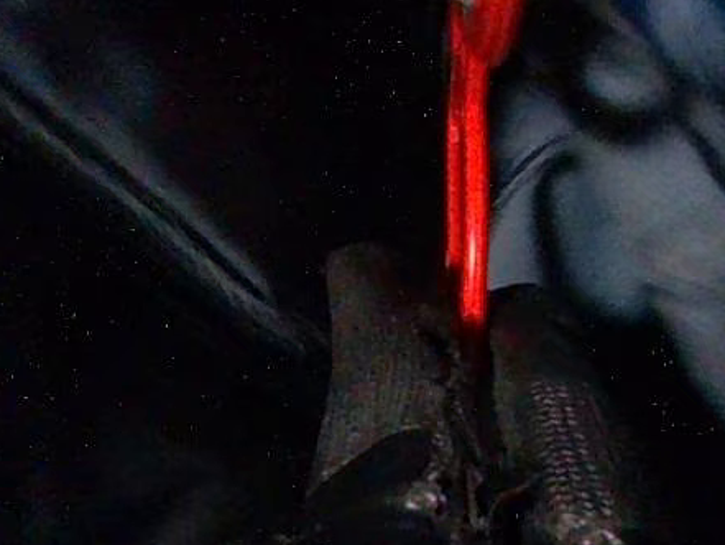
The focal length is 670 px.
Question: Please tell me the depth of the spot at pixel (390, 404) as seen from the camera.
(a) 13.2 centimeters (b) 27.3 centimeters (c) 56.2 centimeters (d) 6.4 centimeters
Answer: (d) 6.4 centimeters

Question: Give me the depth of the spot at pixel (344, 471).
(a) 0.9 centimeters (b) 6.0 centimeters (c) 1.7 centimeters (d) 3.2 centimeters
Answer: (b) 6.0 centimeters

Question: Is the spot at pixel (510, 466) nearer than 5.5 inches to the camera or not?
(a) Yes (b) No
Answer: (a) Yes

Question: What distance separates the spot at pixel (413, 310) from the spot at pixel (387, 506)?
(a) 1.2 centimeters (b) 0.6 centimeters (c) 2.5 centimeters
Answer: (c) 2.5 centimeters

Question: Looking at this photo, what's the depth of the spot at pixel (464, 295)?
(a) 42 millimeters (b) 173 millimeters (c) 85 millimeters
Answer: (c) 85 millimeters

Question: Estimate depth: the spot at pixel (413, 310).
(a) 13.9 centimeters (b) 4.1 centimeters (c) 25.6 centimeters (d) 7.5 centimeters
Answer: (d) 7.5 centimeters

